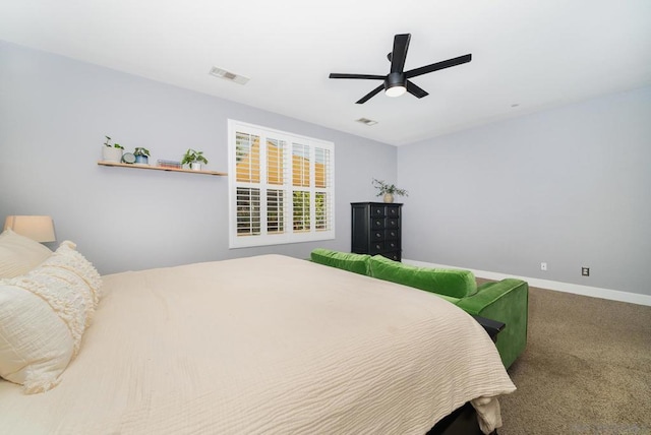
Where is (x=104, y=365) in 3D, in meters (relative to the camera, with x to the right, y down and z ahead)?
(-0.64, 0.43, 0.75)

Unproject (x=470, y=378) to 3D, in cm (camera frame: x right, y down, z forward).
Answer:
(61, 68, 109)

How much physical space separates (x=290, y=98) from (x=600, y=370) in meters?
4.05

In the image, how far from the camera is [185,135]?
3.25 meters

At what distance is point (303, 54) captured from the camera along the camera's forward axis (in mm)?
2564

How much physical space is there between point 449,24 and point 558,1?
2.42ft

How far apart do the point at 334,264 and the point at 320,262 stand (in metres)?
0.23

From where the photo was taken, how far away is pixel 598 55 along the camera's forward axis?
101 inches

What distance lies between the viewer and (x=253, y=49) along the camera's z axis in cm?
249

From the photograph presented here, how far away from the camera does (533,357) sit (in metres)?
2.07

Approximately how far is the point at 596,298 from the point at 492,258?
132cm

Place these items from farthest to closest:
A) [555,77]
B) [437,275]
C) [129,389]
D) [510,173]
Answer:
[510,173] → [555,77] → [437,275] → [129,389]

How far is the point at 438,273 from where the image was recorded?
62.5 inches

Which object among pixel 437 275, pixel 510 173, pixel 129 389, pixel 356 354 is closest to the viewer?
pixel 129 389

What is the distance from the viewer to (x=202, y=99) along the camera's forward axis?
3.37 m

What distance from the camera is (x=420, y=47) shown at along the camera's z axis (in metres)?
2.43

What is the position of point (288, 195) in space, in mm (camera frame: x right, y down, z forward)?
(-602, -355, 4203)

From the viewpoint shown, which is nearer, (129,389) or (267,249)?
(129,389)

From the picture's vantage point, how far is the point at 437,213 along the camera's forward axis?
17.4 ft

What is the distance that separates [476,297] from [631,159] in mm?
3716

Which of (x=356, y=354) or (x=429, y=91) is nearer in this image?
(x=356, y=354)

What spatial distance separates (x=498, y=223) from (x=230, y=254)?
442 centimetres

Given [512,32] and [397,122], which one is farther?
[397,122]
